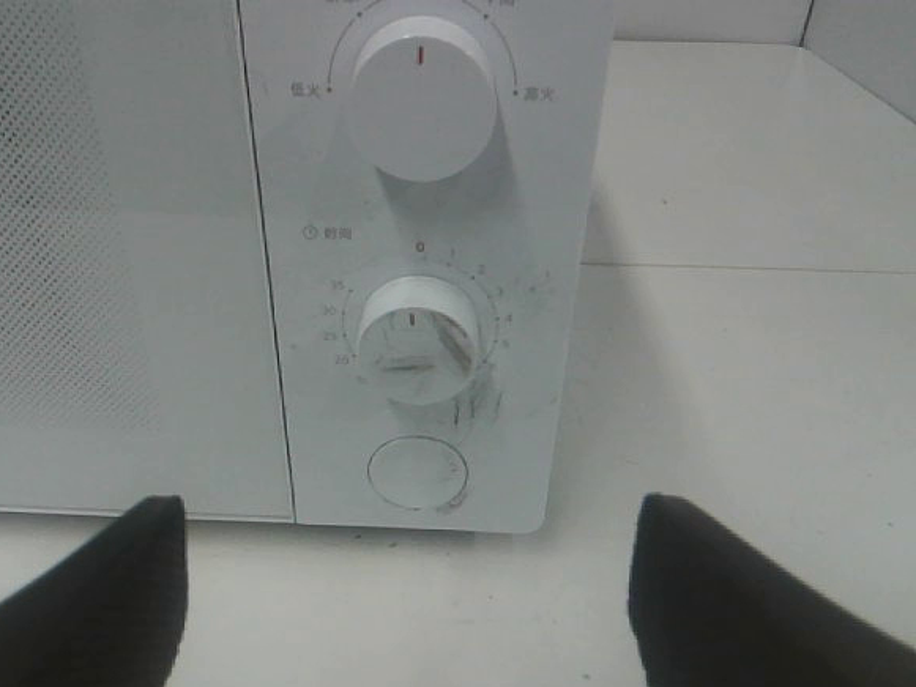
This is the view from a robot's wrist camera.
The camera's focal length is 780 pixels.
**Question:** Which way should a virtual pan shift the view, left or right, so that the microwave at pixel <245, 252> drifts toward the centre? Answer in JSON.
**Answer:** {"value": "left"}

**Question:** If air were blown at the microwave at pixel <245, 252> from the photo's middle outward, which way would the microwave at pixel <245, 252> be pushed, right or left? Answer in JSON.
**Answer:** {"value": "left"}

